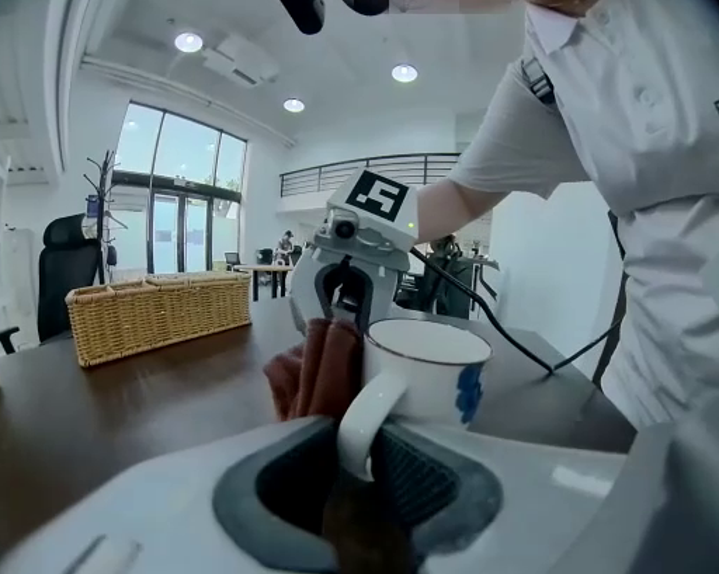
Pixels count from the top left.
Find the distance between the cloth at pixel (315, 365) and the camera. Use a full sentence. The cloth at pixel (315, 365) has a depth from the camera of 10.7 cm.
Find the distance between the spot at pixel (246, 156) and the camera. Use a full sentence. The spot at pixel (246, 156) has a depth from the camera of 476.0 cm.
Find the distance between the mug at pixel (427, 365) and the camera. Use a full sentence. The mug at pixel (427, 365) has a depth from the camera of 9.9 cm.
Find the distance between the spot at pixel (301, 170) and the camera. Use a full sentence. The spot at pixel (301, 170) has a depth from the camera of 545.3 cm.
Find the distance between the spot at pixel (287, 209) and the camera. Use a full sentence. The spot at pixel (287, 209) has a depth from the camera of 568.9 cm.
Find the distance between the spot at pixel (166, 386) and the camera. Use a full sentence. The spot at pixel (166, 386) has a depth from the camera of 16.1 cm.
